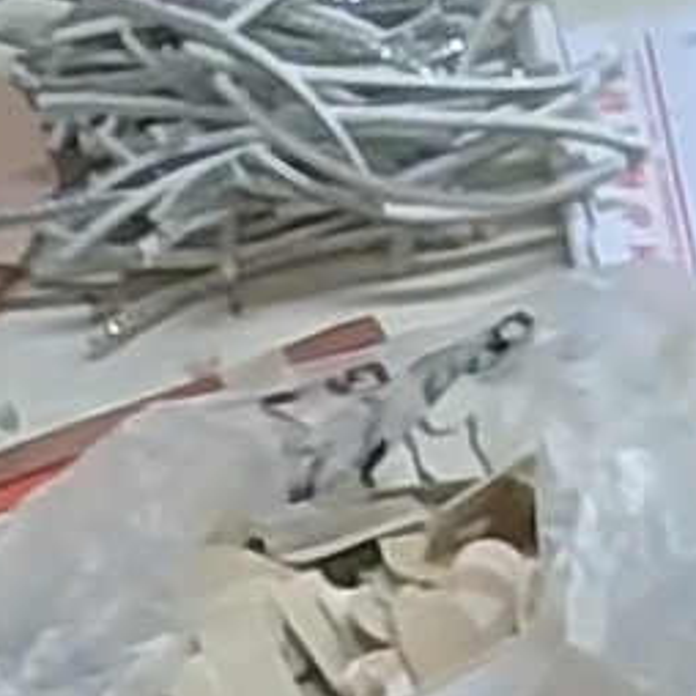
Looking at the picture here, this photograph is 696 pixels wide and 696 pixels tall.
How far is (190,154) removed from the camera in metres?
0.536

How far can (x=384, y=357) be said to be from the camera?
0.435m

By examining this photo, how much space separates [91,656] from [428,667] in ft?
0.233

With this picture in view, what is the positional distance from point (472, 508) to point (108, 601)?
0.089m

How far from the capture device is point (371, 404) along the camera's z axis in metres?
0.428

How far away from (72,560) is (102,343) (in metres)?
0.147

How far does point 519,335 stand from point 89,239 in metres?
0.158

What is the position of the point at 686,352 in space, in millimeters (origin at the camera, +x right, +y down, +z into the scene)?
(75, 1, 402)

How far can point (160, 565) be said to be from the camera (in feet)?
1.251

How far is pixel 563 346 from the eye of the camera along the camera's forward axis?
41.6 centimetres

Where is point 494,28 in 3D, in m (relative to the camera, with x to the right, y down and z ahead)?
(0.048, -0.104, 0.599)

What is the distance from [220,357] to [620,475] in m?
0.176

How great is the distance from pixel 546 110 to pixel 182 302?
122 mm

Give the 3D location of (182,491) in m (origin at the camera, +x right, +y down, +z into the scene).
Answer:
(-0.037, 0.032, 0.400)

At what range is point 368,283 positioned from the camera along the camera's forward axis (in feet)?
1.765

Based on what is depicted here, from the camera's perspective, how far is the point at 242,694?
382 mm

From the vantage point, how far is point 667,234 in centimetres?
54.4

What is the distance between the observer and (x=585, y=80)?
573 millimetres
